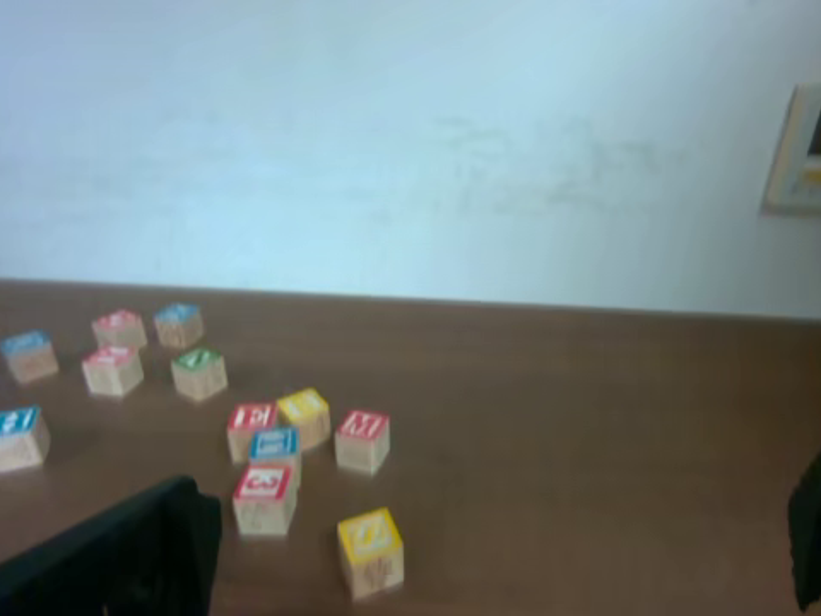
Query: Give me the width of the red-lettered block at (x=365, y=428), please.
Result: Approx. 3.8 cm.
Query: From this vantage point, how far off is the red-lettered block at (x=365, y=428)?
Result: Approx. 40.5 cm.
